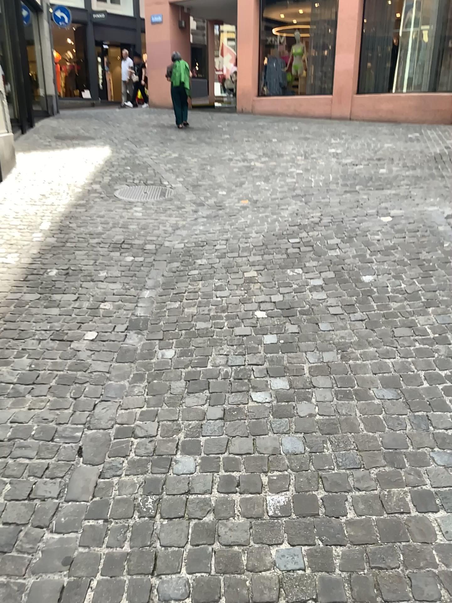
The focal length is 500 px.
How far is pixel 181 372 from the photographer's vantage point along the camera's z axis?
2584 mm

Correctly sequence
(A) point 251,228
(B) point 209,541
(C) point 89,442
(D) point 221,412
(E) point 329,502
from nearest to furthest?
(B) point 209,541 < (E) point 329,502 < (C) point 89,442 < (D) point 221,412 < (A) point 251,228

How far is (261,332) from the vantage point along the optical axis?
2895 mm

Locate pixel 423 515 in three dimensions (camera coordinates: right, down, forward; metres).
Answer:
(0.68, 0.75, 1.71)

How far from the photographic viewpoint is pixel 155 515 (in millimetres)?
1775

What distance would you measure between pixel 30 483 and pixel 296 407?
3.75 ft

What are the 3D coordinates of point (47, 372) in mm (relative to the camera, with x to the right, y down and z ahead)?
(-924, 401, 2600)

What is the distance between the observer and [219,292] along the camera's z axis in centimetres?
342

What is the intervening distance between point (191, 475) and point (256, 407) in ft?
1.57

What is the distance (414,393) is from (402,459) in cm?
44

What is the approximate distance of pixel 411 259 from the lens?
363 cm

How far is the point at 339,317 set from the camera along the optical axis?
2.97 m

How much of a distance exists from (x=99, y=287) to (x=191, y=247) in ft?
3.11

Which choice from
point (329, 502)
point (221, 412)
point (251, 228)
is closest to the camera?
point (329, 502)

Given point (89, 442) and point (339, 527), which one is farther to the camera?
point (89, 442)

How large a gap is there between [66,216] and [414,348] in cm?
365

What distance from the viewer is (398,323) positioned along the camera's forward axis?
287 centimetres

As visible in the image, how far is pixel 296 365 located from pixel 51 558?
4.61 feet

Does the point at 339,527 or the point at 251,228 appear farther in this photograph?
the point at 251,228

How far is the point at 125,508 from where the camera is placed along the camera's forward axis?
181cm

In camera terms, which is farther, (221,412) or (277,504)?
(221,412)

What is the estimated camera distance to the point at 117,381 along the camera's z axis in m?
2.53

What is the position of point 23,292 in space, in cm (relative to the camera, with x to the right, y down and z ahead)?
(-140, -2, 348)
